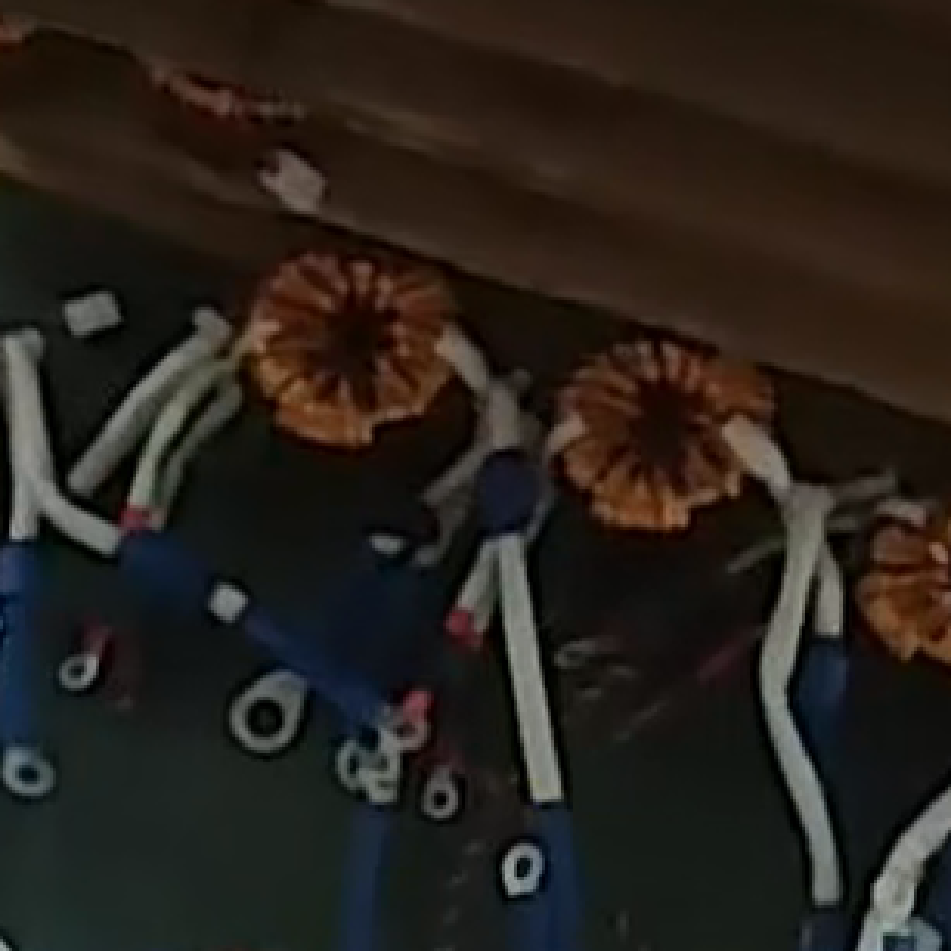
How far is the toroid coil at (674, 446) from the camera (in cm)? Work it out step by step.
Opposite edges: (552, 426), (769, 426)
True span ~ 5.5 cm
Span in pixels = 769 - 552 = 217 px
Focal length ~ 2450 px
Depth = focal length * true span / span in pixels = 2450 * 5.5 / 217 = 62.1 cm
